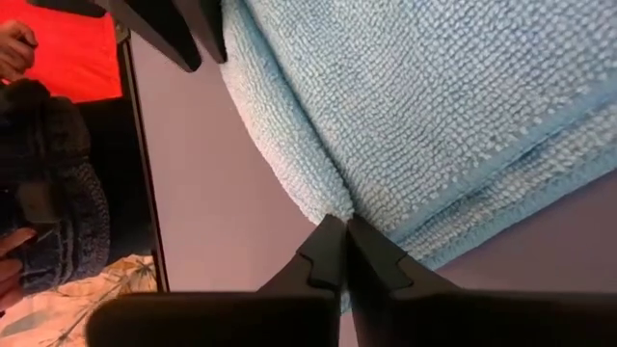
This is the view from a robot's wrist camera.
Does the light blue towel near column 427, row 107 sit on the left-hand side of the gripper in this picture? No
